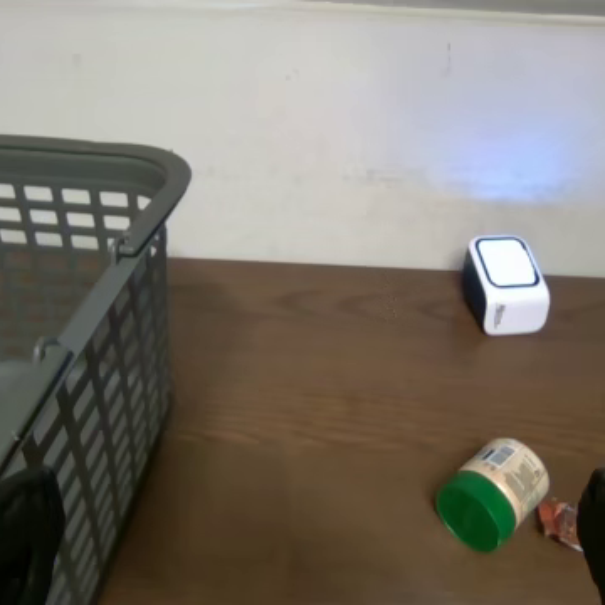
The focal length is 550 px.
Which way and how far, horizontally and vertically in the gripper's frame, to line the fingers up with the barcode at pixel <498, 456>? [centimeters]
16.2 centimetres right, then 26.2 centimetres down.
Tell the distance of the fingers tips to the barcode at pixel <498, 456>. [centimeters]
About 43.4 centimetres.
